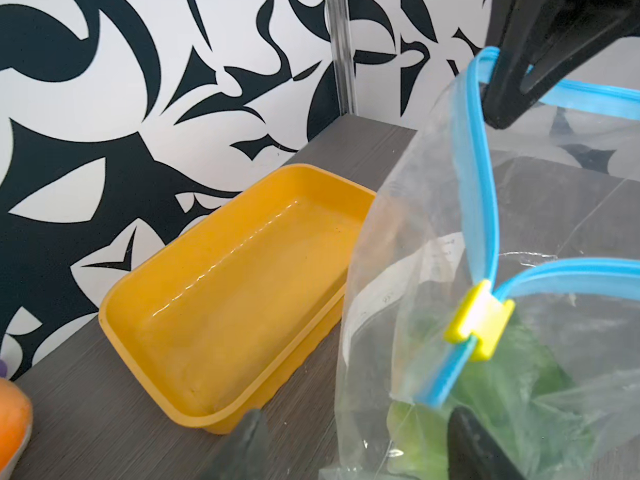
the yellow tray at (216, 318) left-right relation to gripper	Left
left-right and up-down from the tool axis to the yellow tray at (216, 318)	Left 17.9 cm, down 21.4 cm
